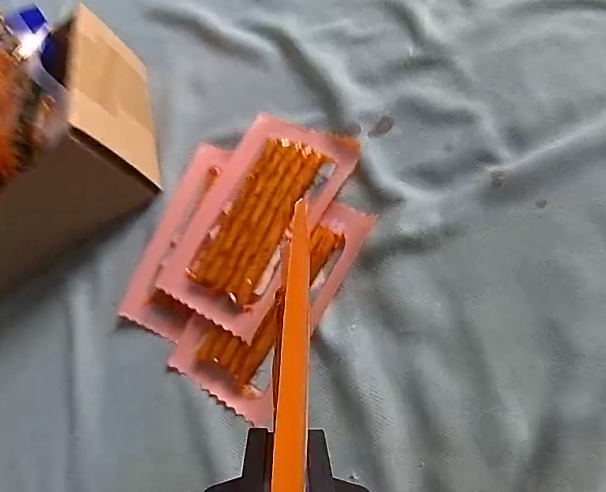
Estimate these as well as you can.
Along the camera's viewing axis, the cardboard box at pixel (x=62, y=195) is 25.0cm out.
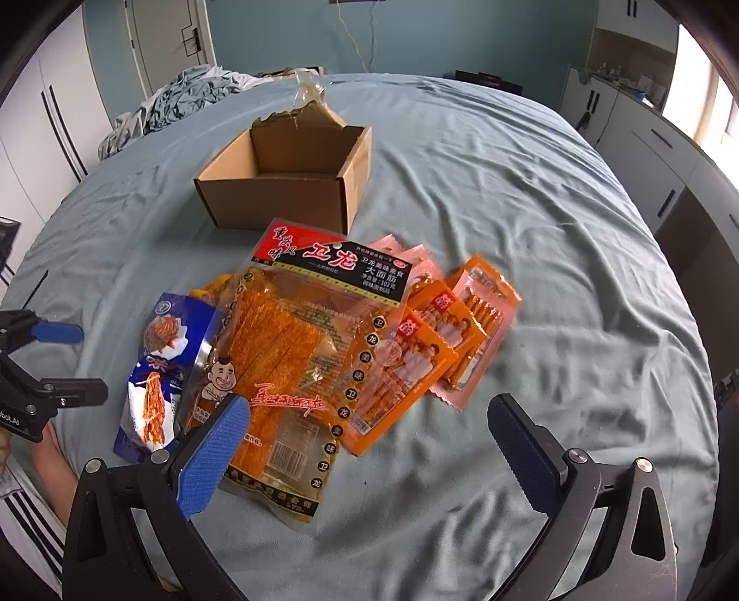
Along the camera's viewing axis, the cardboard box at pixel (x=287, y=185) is 26.1cm out.
